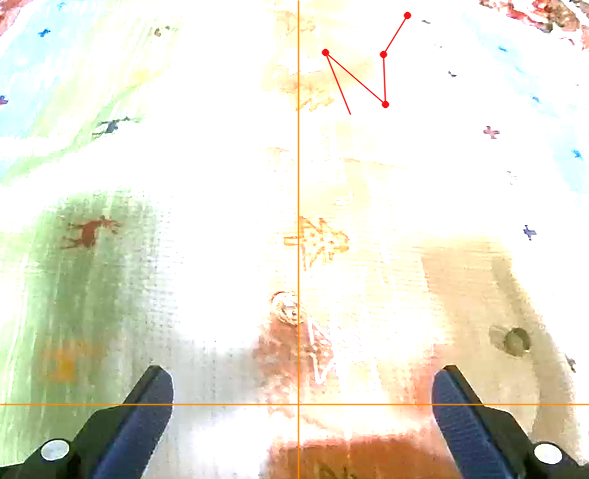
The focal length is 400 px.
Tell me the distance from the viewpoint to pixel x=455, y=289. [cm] 25
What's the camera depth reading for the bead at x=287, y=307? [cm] 22
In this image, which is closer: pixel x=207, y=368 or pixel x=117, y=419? pixel x=117, y=419
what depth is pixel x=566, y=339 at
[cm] 25
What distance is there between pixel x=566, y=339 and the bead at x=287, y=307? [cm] 22
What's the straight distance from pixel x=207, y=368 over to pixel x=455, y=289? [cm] 17
